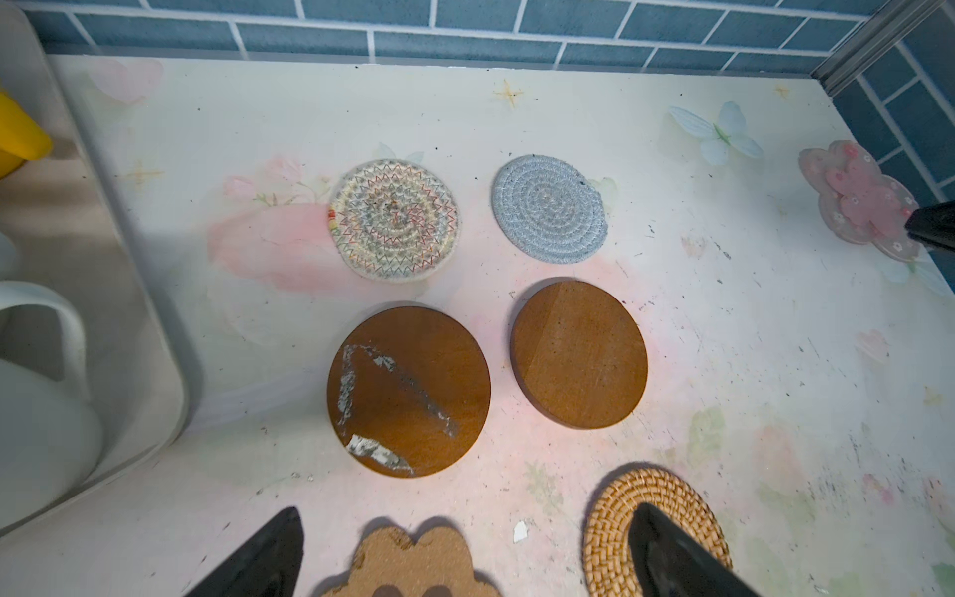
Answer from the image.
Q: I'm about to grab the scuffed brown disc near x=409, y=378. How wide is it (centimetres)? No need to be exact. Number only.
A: 11
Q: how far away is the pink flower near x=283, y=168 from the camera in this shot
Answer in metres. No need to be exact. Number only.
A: 0.27
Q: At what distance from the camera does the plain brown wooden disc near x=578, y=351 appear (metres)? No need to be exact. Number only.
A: 0.26
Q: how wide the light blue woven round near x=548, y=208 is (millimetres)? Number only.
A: 110
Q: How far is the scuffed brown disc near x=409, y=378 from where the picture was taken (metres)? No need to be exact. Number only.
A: 0.23
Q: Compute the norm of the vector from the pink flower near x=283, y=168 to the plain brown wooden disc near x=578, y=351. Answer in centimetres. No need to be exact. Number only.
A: 27
